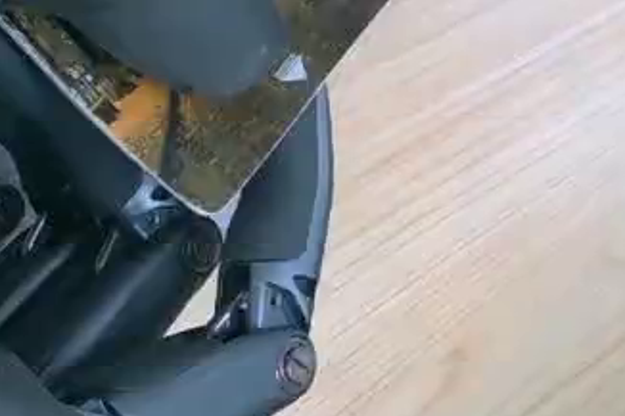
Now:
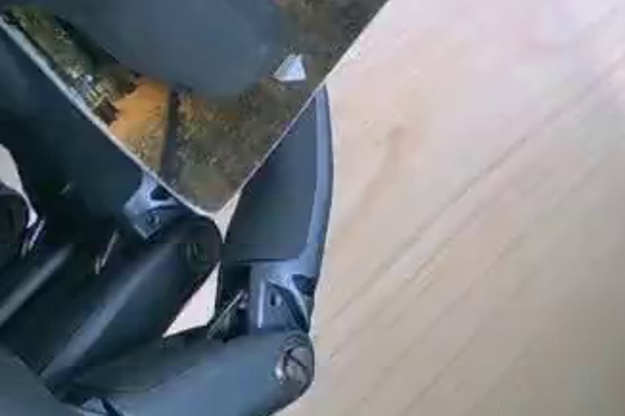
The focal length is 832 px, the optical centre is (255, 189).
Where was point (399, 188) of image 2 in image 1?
[454, 413]
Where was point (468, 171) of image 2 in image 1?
[531, 395]
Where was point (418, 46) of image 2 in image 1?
[493, 259]
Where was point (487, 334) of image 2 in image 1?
out of view
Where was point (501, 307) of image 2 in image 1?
out of view
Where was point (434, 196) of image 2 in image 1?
out of view
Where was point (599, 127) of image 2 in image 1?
out of view
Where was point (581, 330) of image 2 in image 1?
out of view
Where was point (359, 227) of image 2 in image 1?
out of view
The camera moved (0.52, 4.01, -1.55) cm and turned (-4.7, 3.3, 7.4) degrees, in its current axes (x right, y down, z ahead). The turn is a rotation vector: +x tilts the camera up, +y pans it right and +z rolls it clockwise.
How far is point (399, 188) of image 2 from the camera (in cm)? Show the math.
In image 1: (454, 413)
Lens distortion: small
With the camera's turn undone = (454, 413) rotated by (4.7, -3.3, -7.4) degrees = (423, 316)
Parallax in y = 316 - 188 = 128 px
Pixels from centre = 316 - 189 = 127 px
Depth = (focal length * move down - pixels from centre * move ahead) / parallax = (832 * 4.01 - 127 * (-1.55)) / 128 = (3336.32 - (-196.85)) / 128 = 3533.17 / 128 = 27.6 cm
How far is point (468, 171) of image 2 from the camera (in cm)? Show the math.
In image 1: (531, 395)
Lens distortion: small
With the camera's turn undone = (531, 395) rotated by (4.7, -3.3, -7.4) degrees = (494, 288)
Parallax in y = 288 - 171 = 117 px
Pixels from centre = 288 - 189 = 99 px
Depth = (focal length * move down - pixels from centre * move ahead) / parallax = (832 * 4.01 - 99 * (-1.55)) / 117 = (3336.32 - (-153.45)) / 117 = 3489.77 / 117 = 29.8 cm
